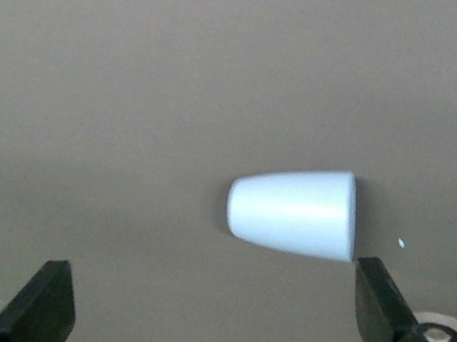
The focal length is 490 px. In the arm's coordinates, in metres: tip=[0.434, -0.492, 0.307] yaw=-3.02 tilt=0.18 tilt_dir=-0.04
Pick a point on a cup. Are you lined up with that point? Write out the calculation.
Cup: at (299, 213)
Where the gripper would land: (295, 151)
Error right in the image ≈ 0.009 m
Error up in the image ≈ -0.043 m
Image right, in the arm's axes = (cos(yaw), sin(yaw)) = (cos(-3.02), sin(-3.02)) = (-0.993, -0.121)
Image up, in the arm's axes = (-sin(yaw), cos(yaw)) = (0.121, -0.993)
Move = error right × image right + error up × image up = 0.009 × (-0.993, -0.121) + (-0.043) × (0.121, -0.993) = (-0.014, 0.042) m
Target = tip + move = (0.434, -0.492) + (-0.014, 0.042) = (0.420, -0.450) m
Distance to move = √((-0.014)² + 0.042²) = 0.044 m
Lined up (within 0.02 m)? 0.044 ≥ 0.02, so no
